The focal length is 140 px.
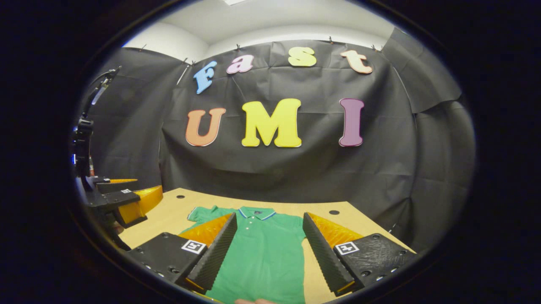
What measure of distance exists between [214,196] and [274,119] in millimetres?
648

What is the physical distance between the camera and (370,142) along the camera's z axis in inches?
24.16

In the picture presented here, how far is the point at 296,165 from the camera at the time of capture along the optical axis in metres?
0.737

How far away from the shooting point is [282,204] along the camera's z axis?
71.8 cm

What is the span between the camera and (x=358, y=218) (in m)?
0.471

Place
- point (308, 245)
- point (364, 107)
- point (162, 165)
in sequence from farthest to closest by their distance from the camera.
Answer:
point (162, 165) → point (364, 107) → point (308, 245)

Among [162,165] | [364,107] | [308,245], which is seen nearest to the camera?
[308,245]

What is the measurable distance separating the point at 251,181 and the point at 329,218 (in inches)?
19.41

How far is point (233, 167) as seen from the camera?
791 millimetres

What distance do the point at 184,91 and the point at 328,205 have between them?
1.502 meters

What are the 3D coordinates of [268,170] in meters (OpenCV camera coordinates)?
(-0.023, 0.092, 0.761)

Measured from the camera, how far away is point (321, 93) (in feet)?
2.210

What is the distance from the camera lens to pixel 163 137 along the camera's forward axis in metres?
0.838

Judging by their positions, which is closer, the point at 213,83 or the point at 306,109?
the point at 306,109

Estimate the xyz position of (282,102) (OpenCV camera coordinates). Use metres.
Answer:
(0.063, -0.354, 0.732)

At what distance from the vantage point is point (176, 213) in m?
0.452

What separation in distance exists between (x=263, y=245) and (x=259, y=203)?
1.254 ft

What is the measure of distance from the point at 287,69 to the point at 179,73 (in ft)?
3.668

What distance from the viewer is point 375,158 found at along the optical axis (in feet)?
2.001

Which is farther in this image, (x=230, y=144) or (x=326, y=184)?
(x=230, y=144)

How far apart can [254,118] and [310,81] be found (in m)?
0.442

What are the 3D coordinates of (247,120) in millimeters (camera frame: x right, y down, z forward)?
(-150, -242, 783)
